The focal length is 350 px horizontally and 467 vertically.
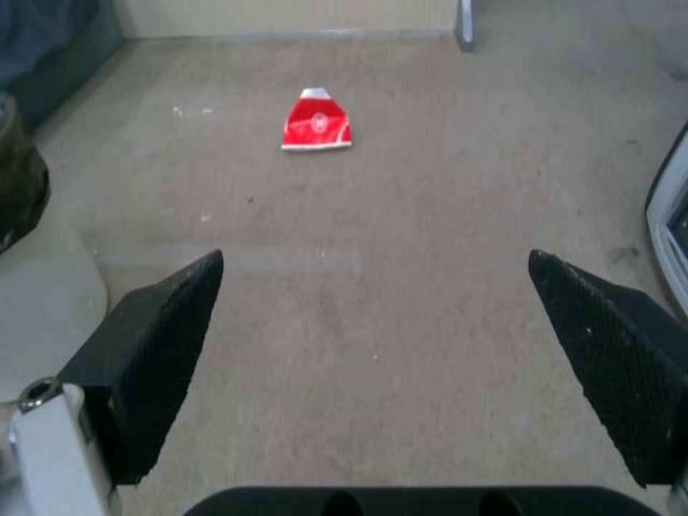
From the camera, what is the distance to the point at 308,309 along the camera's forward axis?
0.55m

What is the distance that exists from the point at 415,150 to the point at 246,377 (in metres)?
0.52

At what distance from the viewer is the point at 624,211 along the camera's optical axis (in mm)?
633

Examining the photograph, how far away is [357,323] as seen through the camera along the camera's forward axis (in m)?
0.53

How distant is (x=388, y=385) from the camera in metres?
0.47

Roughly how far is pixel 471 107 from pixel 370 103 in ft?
0.84

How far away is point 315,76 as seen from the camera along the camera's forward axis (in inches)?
40.75

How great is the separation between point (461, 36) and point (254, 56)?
26.72 inches

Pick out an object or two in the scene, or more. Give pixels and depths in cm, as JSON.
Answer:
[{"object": "red packet", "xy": [317, 122], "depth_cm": 82.1}]

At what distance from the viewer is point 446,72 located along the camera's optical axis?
3.271ft

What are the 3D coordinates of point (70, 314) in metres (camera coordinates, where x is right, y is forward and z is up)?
(-0.414, 0.516, -0.064)

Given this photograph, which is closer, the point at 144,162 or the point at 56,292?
the point at 56,292

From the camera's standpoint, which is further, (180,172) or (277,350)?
(180,172)

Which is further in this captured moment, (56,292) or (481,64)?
(481,64)

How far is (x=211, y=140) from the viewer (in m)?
0.87

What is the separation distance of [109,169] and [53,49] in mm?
446

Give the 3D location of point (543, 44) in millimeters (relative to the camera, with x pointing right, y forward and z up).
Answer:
(607, 1068, 494)

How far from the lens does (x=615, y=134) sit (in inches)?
30.45
